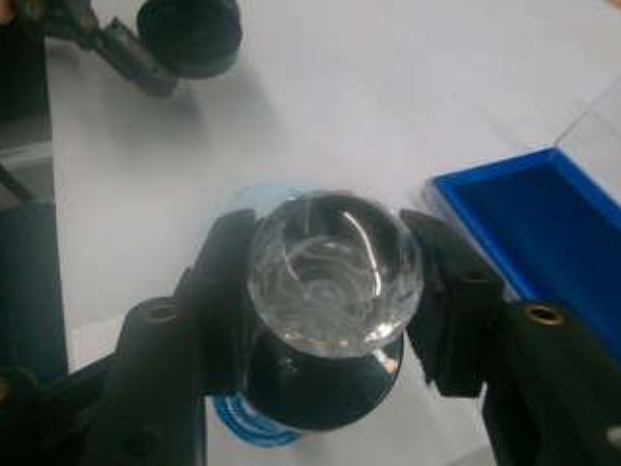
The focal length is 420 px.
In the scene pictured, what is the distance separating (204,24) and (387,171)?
0.128 m

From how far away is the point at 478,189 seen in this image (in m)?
0.227

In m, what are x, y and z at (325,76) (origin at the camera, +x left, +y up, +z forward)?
(-0.010, 0.112, 0.304)

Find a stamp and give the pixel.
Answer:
(338, 272)

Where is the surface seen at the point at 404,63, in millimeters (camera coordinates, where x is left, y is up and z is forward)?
(-71, 128, 322)

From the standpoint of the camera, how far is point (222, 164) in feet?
0.798

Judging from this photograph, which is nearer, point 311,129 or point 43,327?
point 43,327

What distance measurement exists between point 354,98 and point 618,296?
0.621 feet

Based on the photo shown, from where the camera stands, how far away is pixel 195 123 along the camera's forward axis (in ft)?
0.861

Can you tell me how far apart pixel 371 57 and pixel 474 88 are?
0.079 m

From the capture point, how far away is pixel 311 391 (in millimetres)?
96

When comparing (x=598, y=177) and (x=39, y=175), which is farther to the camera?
(x=39, y=175)

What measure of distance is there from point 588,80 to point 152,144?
0.321 metres

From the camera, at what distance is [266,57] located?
1.027 ft

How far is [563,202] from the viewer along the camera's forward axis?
0.741 ft

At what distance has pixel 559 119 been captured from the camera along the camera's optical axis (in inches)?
11.60

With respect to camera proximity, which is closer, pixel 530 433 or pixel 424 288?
pixel 530 433

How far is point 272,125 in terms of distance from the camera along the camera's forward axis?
0.877 ft
